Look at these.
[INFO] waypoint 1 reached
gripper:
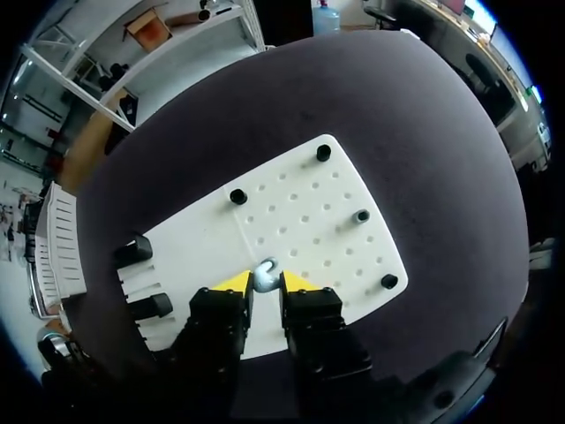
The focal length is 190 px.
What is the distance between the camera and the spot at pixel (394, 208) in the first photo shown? 143 millimeters.
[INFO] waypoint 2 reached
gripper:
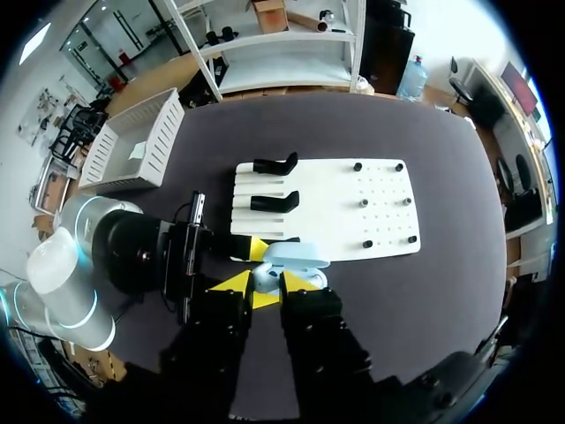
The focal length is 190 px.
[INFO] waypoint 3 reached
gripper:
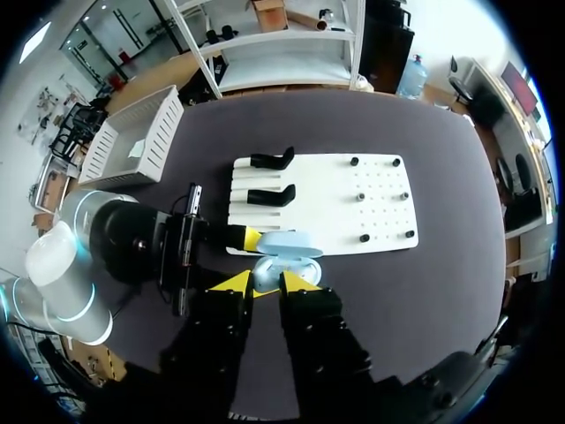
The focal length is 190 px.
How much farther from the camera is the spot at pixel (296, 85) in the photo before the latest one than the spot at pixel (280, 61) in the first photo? 1144 millimeters.
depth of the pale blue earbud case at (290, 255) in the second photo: 121 millimeters.
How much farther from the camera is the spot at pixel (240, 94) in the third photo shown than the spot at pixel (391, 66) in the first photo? 1201 millimeters.
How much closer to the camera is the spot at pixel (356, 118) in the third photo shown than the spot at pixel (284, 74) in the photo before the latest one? 929 millimeters.
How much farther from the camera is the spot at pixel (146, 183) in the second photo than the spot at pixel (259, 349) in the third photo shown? 92 millimeters.
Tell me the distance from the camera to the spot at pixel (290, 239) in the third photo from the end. 146 millimeters.
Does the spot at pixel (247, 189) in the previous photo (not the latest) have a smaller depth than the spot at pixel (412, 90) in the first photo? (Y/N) N.
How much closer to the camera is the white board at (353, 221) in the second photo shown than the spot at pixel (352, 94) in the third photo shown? 83 millimeters.
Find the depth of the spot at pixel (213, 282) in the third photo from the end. 150 millimeters.
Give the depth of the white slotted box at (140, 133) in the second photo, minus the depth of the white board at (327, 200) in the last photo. 157 millimeters.
